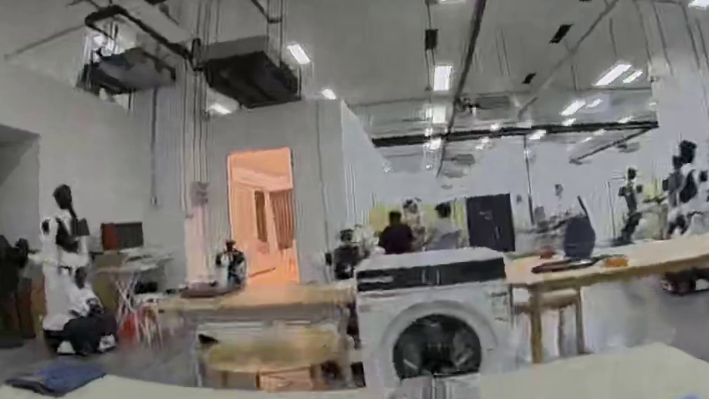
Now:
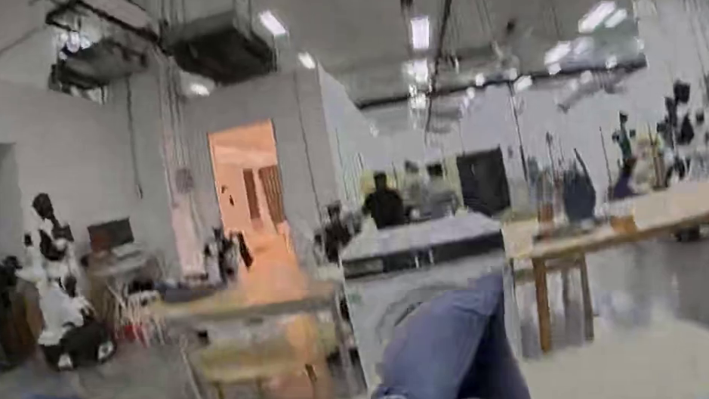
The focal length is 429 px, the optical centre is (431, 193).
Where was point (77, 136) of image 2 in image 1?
[101, 137]
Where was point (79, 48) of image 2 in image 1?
[112, 53]
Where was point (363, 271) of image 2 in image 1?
[375, 282]
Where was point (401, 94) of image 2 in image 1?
[417, 135]
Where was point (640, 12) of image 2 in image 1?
[655, 72]
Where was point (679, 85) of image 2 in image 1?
[685, 143]
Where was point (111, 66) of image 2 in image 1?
[141, 75]
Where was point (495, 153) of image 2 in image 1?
[504, 199]
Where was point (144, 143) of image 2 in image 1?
[165, 154]
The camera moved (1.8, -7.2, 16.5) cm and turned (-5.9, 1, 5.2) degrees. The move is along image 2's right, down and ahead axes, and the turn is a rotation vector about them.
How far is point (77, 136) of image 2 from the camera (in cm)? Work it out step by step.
Match in image 1: (101, 137)
Lens distortion: too large to triangulate
Depth by eye ~ 448.5 cm
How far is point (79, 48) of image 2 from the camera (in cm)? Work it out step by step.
Match in image 1: (112, 53)
Lens distortion: too large to triangulate
Depth by eye ~ 410.9 cm
